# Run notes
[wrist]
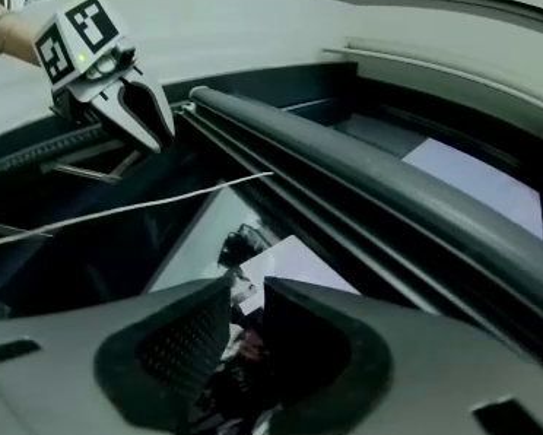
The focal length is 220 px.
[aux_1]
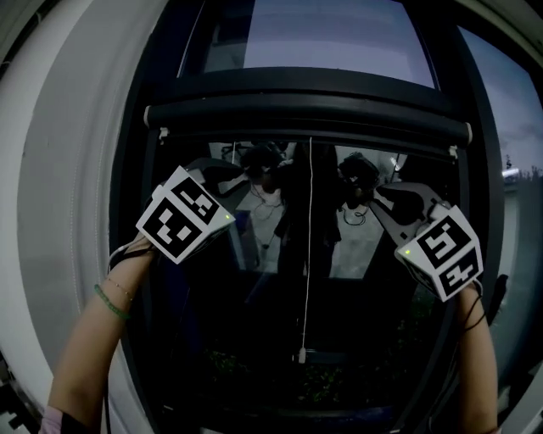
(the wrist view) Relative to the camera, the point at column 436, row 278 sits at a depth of 14.8 cm.
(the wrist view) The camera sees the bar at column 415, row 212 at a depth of 16.5 cm.
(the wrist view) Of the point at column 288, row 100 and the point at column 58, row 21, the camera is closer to the point at column 58, row 21.
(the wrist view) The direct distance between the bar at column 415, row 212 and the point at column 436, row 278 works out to 5.2 cm.
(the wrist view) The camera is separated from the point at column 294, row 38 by 55.3 cm.
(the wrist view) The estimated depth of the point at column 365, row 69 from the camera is 72.9 cm.
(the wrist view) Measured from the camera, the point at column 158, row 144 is 22.4 cm away.
